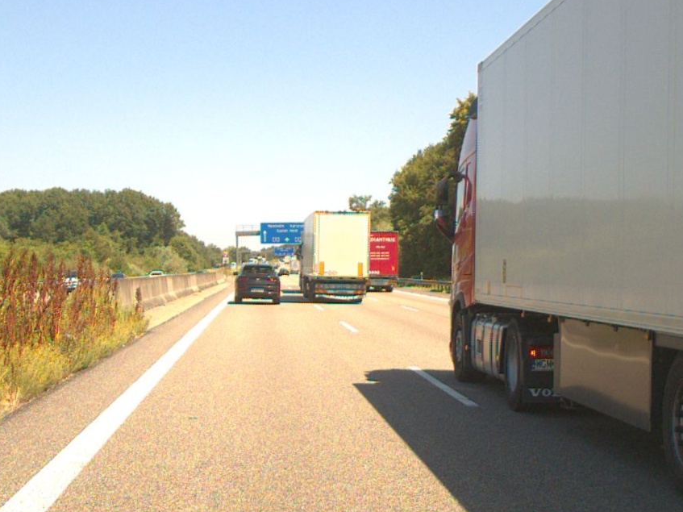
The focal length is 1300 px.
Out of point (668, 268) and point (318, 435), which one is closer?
point (668, 268)

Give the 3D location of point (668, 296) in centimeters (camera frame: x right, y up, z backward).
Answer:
(227, -27, -918)

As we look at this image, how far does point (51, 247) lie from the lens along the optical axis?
2378 centimetres

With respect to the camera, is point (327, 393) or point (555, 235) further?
point (327, 393)

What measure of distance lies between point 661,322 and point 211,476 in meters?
3.40

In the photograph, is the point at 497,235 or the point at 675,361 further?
the point at 497,235

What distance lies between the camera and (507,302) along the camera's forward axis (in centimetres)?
1475

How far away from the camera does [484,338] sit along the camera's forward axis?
16676 mm

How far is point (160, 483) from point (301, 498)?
112 centimetres

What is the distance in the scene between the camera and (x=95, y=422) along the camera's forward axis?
1251 cm

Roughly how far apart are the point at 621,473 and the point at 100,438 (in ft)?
14.7

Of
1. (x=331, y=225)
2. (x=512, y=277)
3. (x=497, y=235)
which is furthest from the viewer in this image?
(x=331, y=225)

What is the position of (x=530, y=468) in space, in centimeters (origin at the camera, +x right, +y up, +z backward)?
(144, -155, -1001)

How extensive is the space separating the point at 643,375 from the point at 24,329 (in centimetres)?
1066

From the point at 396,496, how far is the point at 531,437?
3359mm

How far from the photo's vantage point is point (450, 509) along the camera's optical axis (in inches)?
325

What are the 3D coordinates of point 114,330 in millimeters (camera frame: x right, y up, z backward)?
(-4223, -1333, -24063)

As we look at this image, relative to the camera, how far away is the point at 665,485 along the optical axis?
30.7ft

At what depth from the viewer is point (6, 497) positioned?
329 inches

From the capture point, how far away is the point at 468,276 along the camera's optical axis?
18015 mm

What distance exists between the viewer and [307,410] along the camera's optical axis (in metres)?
13.9

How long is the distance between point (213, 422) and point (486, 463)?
344cm

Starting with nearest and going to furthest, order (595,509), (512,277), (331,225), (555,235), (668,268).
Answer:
(595,509), (668,268), (555,235), (512,277), (331,225)
